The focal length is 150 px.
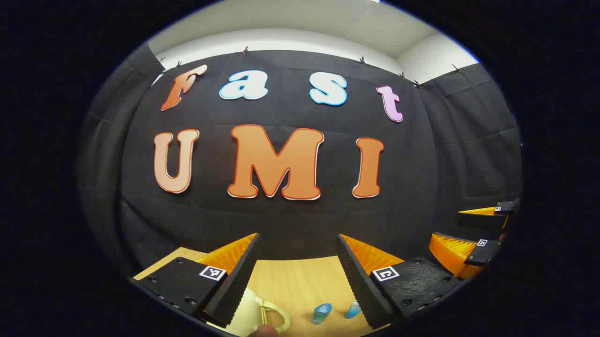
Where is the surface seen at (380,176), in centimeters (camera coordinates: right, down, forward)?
(42.5, 3.1, 70.7)

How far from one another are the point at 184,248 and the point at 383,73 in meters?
1.867

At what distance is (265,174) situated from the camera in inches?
24.56

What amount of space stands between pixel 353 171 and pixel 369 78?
704 mm

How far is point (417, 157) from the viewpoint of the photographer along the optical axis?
2.416ft

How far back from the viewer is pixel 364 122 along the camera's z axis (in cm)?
69.7

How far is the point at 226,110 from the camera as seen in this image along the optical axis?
23.61 inches

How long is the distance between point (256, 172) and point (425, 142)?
109.3cm

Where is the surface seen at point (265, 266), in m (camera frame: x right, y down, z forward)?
(-0.174, 0.556, 0.612)

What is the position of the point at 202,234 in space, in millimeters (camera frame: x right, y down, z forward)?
(-493, 364, 585)

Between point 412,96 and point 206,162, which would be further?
point 412,96

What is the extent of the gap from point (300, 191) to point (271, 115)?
40.9 cm

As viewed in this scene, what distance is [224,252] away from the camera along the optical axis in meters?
0.094

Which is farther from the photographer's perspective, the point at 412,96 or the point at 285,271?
the point at 412,96

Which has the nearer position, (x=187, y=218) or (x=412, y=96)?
(x=187, y=218)

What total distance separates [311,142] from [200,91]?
69.5cm

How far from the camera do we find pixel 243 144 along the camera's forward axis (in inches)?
23.87

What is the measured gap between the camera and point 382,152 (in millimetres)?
707

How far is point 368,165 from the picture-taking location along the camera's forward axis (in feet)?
2.268

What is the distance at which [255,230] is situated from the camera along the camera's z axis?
0.633 m

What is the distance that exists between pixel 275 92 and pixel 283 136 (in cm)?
27.7
